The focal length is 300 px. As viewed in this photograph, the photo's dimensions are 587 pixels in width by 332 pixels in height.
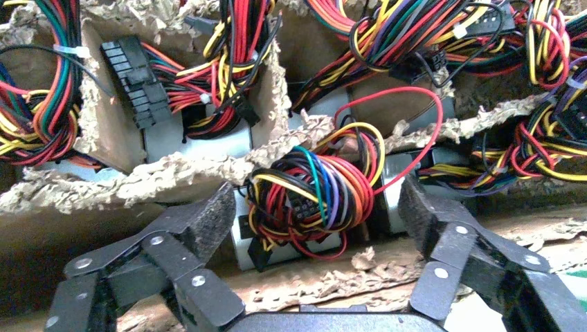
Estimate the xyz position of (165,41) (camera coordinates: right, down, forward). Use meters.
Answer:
(-0.078, -0.077, 0.179)

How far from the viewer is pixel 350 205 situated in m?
0.146

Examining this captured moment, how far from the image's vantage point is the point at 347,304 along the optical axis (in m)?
0.121

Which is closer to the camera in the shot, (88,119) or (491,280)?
(491,280)

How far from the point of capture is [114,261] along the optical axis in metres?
0.092

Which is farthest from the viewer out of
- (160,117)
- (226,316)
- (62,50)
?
(160,117)

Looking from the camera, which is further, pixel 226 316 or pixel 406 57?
pixel 406 57

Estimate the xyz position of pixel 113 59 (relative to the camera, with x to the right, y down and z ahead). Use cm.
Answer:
(-10.0, -6.1, 16.5)

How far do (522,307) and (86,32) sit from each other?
21.1 centimetres

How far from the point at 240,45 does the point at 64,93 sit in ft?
0.295

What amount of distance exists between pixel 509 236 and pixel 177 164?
169 millimetres

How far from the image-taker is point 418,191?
137 millimetres

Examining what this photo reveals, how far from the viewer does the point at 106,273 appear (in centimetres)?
9.0

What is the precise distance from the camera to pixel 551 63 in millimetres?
152

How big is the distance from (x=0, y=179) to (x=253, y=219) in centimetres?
18.3

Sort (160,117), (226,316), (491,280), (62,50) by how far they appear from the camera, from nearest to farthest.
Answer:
1. (226,316)
2. (491,280)
3. (62,50)
4. (160,117)

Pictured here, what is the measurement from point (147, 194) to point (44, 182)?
46 millimetres

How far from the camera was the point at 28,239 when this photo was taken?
168 mm

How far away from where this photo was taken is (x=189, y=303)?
0.251ft

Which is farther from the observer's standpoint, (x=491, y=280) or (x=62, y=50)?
(x=62, y=50)

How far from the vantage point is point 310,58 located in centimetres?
22.5

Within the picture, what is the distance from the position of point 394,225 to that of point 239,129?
14.8cm

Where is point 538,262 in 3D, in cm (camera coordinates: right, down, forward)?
(7.3, 2.8, 9.1)
